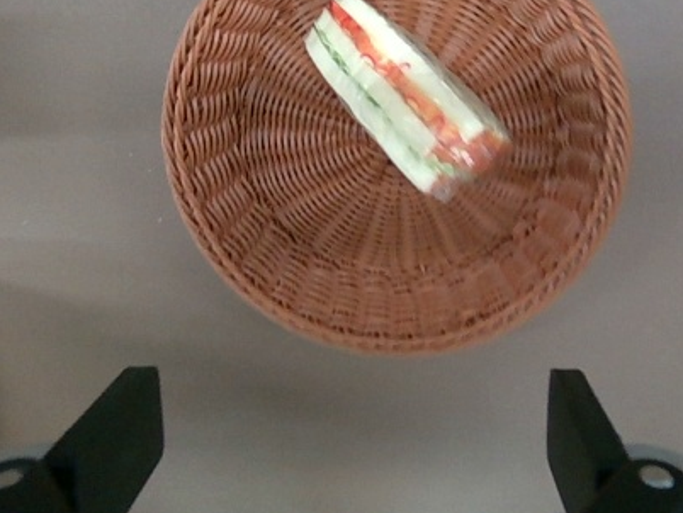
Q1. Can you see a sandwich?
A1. yep

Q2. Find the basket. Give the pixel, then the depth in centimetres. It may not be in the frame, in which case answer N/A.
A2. (252, 242), 45.9 centimetres

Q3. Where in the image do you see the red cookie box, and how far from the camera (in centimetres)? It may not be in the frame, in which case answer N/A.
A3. N/A

